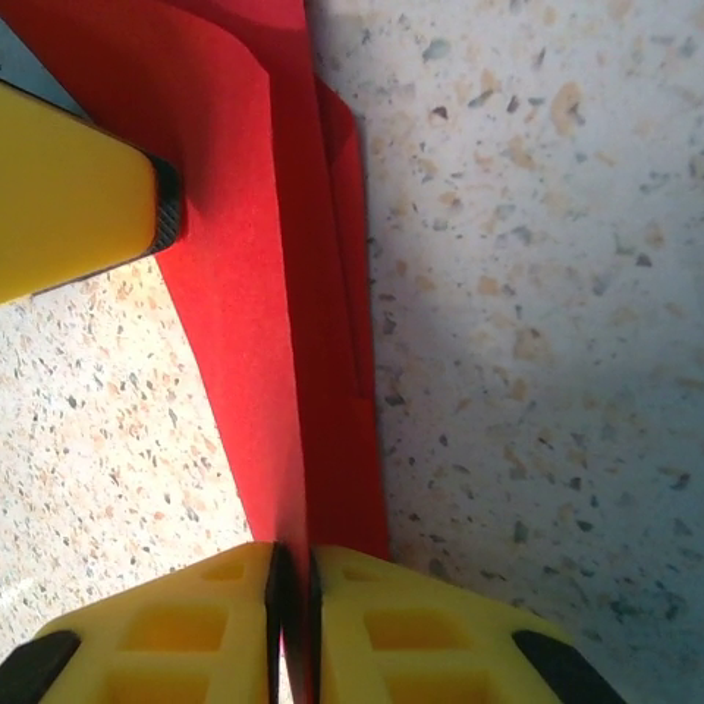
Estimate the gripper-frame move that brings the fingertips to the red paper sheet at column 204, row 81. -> left: 1.5 cm, up: 7.1 cm, forward: 3.9 cm
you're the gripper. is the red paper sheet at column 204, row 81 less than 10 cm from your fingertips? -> yes
